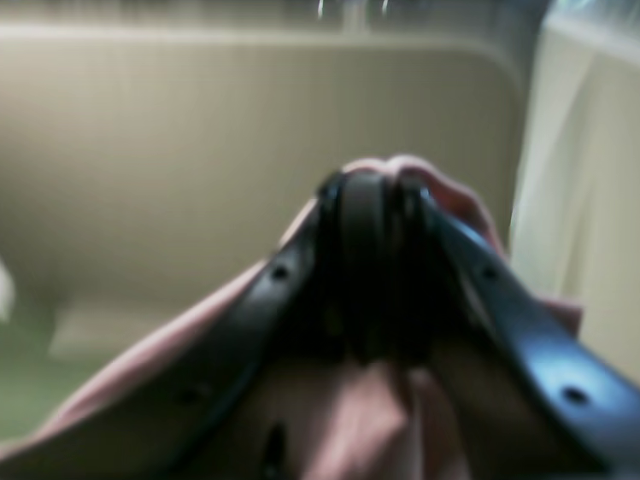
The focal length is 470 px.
depth from camera for the point at x=374, y=24 About 48.9cm.
How far are the point at x=250, y=237 and the point at x=355, y=157 from each other? About 18.6cm.
Does the point at x=67, y=73 fall at a range of less than 30cm from the camera? (yes/no) No.
Is the point at x=355, y=157 in excess of 24cm from the lens? (yes/no) Yes.
Guess how far the point at x=173, y=43 is from the lens. About 53.0cm.
For this image, is the point at x=222, y=131 less than 30cm away from the camera? (yes/no) No.
